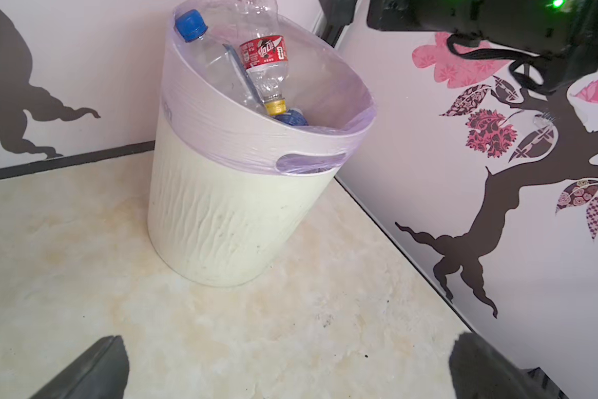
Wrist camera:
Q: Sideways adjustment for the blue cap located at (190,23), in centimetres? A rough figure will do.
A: 11 centimetres left
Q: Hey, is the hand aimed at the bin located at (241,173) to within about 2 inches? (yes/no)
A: No
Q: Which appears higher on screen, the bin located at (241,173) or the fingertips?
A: The bin located at (241,173)
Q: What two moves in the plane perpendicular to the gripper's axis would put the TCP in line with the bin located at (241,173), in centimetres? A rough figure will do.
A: 5 centimetres left / 9 centimetres down
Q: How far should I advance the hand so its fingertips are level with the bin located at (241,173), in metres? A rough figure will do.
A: 0.26 metres
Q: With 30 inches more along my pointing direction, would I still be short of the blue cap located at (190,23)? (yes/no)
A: No
